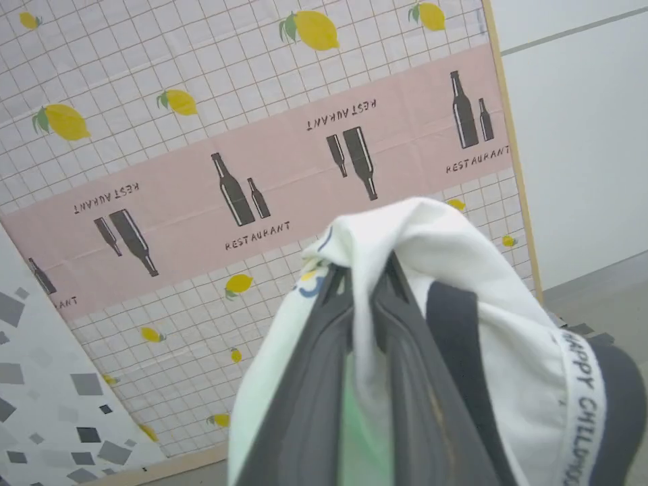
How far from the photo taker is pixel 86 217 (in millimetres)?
817

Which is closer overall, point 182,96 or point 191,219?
point 182,96

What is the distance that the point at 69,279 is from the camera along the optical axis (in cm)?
86.9

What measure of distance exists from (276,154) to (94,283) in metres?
0.567

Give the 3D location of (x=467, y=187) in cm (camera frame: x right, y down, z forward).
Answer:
(36.9, -14.4, 81.8)

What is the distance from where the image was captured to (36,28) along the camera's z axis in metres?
0.686

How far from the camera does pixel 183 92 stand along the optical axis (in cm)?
73.6

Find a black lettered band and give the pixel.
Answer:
[581,406]

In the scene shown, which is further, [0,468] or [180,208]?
[0,468]

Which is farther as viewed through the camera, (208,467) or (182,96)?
(208,467)

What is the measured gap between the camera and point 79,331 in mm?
920

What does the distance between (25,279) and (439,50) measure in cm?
114.7

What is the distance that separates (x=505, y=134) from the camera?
77.7 cm

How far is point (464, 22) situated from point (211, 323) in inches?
38.51

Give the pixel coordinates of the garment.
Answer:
(449,250)

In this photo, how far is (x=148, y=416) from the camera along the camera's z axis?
3.365 ft

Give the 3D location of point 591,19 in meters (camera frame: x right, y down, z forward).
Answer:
(0.776, -0.651, 0.841)

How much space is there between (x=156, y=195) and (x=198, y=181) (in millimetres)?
104

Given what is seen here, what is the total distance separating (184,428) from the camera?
104.8 centimetres
